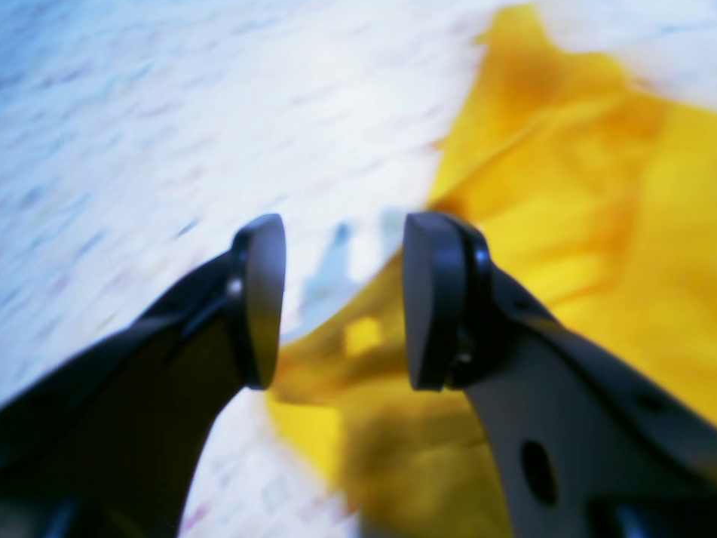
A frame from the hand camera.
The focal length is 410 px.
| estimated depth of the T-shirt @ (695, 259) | 15.7 cm. |
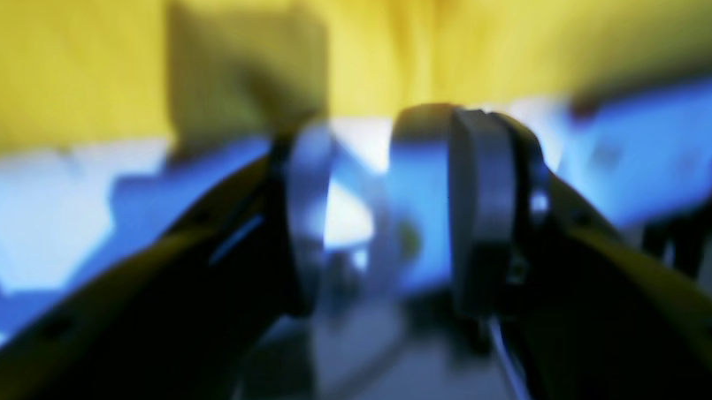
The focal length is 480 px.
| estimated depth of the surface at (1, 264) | 14.1 cm. |
